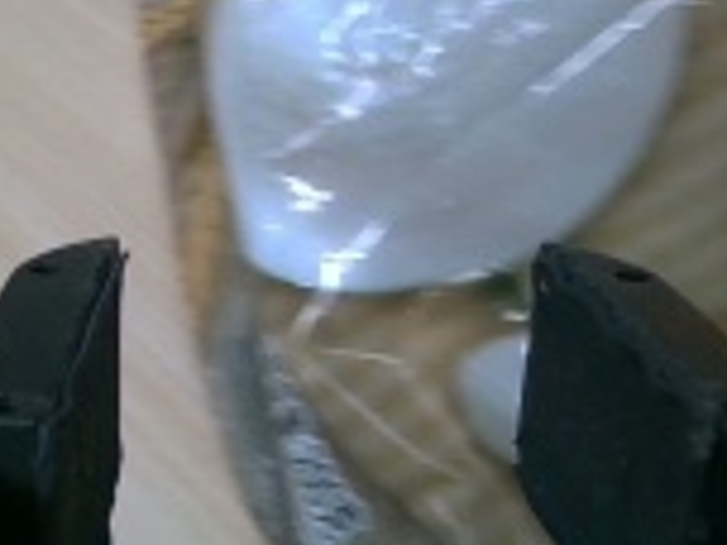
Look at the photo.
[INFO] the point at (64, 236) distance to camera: 21 centimetres.
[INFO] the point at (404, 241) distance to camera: 16 centimetres.
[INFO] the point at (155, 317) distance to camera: 20 centimetres.
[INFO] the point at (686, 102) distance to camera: 16 centimetres.
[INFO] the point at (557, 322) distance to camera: 10 centimetres.
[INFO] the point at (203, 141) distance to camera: 20 centimetres.
